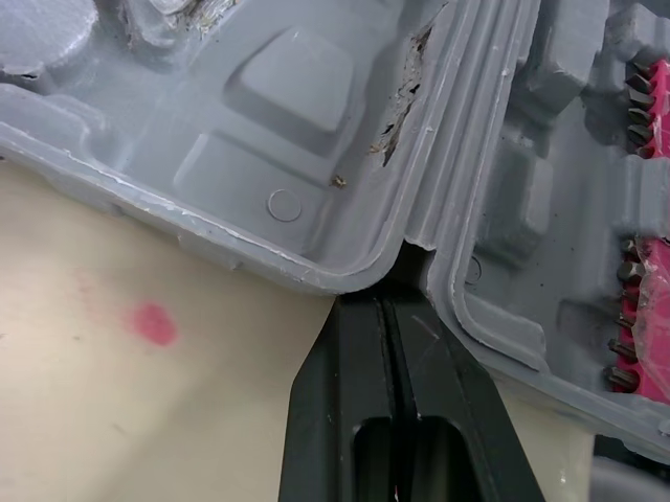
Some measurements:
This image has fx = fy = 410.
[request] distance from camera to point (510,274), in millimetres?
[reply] 110
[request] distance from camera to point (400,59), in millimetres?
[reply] 117
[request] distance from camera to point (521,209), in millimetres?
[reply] 108
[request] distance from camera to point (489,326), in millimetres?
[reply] 83
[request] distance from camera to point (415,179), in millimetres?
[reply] 87
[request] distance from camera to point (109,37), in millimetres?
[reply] 86
